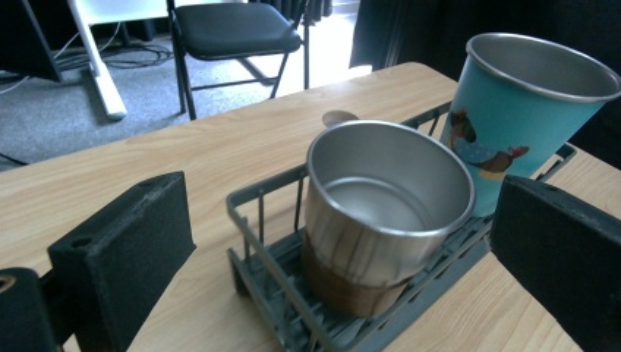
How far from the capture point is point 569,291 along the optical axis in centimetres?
6.8

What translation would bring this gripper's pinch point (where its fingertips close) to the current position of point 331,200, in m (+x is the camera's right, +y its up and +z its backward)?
(-0.001, -0.002, -0.016)

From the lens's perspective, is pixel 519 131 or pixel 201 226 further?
pixel 201 226

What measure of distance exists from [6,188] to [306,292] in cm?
28.8

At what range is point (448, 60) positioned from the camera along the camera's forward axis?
1.427 meters

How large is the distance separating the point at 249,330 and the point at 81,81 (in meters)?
1.786

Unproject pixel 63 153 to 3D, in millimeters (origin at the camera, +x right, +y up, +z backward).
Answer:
(-923, 86, -1178)

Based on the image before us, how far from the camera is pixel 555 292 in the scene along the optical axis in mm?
71

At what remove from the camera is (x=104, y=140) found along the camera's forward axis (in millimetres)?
1249

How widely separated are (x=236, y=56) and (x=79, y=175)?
78.0cm

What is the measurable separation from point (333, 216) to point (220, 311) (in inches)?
5.52

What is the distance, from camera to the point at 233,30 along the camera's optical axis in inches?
40.19

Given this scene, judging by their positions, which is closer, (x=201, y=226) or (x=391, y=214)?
(x=391, y=214)

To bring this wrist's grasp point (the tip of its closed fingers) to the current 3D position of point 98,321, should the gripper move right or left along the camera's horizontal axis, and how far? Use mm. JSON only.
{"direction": "left", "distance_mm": 49}

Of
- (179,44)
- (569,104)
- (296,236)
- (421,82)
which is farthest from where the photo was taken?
(179,44)

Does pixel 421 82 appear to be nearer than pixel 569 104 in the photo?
No

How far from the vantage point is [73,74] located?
5.148 feet

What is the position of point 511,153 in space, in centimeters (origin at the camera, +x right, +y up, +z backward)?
(12.3, 1.4, -19.4)

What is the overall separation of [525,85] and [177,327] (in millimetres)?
253

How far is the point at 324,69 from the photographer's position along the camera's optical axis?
1.859 meters

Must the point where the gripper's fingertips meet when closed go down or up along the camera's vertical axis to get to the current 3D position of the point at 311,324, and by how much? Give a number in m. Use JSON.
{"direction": "down", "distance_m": 0.052}

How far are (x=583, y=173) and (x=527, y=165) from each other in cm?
25.7

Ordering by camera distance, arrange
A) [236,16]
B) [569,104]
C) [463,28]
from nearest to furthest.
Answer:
[569,104], [236,16], [463,28]

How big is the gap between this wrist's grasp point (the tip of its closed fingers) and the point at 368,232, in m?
0.022

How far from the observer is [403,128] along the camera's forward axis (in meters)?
0.176

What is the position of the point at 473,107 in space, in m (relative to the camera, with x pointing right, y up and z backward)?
(0.101, 0.042, -0.196)

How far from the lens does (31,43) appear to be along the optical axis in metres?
1.172
